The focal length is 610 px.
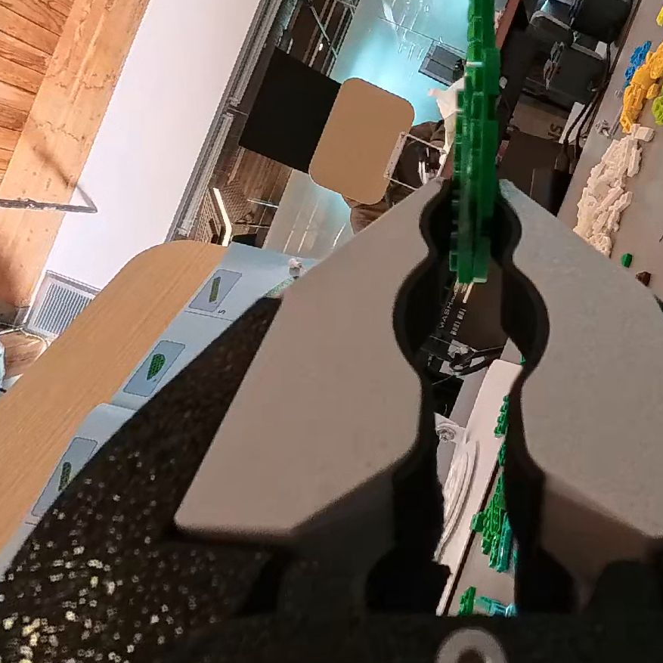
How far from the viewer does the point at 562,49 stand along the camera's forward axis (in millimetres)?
547

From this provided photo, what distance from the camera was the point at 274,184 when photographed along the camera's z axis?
4339 millimetres

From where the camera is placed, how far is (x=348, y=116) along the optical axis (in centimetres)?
176.6

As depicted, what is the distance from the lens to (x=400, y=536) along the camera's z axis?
0.08 m

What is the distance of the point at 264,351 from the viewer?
9.1 cm

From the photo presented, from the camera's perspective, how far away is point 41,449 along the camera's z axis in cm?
52.8

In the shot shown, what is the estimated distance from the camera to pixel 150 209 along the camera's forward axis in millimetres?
4223

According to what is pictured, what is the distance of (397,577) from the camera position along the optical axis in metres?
0.44

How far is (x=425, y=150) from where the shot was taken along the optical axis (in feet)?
6.11
